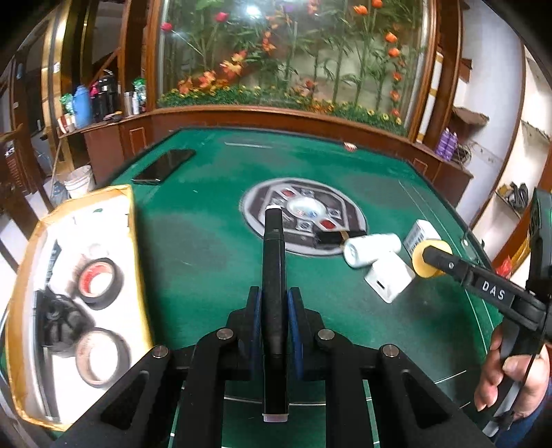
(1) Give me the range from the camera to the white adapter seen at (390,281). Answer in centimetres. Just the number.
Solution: 19.8
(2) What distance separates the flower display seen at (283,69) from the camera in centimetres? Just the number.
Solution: 97.0
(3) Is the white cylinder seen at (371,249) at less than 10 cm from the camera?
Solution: Nope
